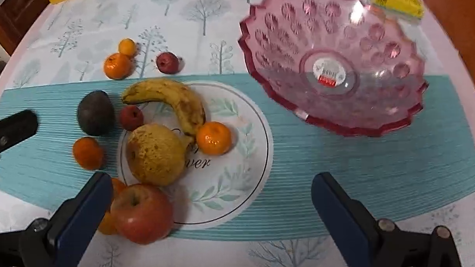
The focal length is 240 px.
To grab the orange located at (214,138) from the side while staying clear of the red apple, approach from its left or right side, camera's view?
Right
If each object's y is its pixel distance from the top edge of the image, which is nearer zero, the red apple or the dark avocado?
The dark avocado
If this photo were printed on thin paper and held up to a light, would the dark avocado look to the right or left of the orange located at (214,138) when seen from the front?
Left
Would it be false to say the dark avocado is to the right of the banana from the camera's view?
Yes
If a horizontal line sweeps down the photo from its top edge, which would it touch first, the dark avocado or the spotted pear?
The dark avocado
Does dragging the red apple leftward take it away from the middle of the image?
Yes
